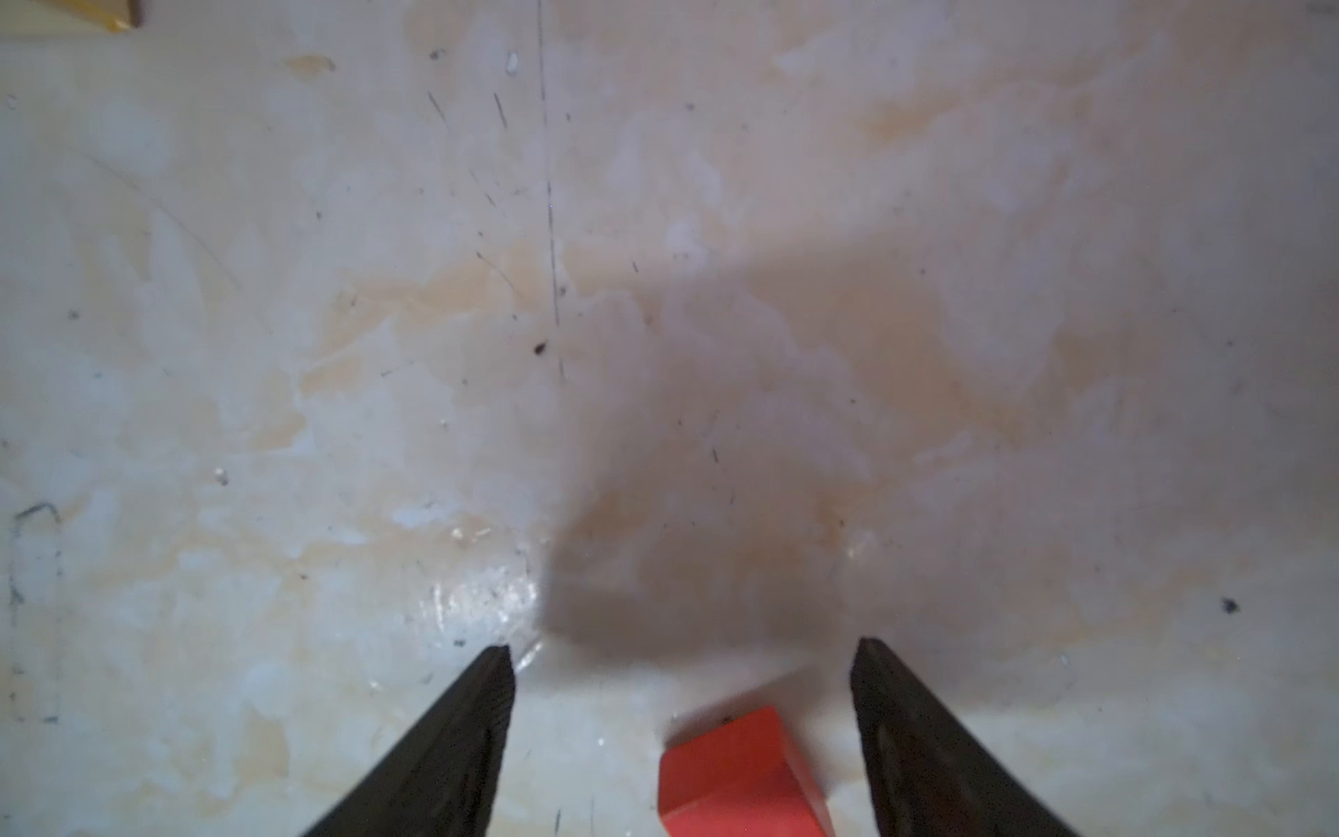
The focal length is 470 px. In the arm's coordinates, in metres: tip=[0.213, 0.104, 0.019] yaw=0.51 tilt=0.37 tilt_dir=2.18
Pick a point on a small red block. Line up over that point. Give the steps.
Small red block: at (740, 775)
Going straight down, the gripper lands at: (679, 638)
Gap right in the image ≈ 0.014 m
Gap up in the image ≈ -0.023 m
Image right, in the arm's axes = (cos(yaw), sin(yaw)) = (cos(0.51), sin(0.51)) = (0.873, 0.488)
Image up, in the arm's axes = (-sin(yaw), cos(yaw)) = (-0.488, 0.873)
Move = gap right × image right + gap up × image up = 0.014 × (0.873, 0.488) + (-0.023) × (-0.488, 0.873) = (0.023, -0.013) m
New position = tip + move = (0.213, 0.104) + (0.023, -0.013) = (0.236, 0.091) m
Length of the move = √(0.023² + (-0.013)²) = 0.026 m
Lined up before moving (within 0.02 m)? 0.026 ≥ 0.02, so no
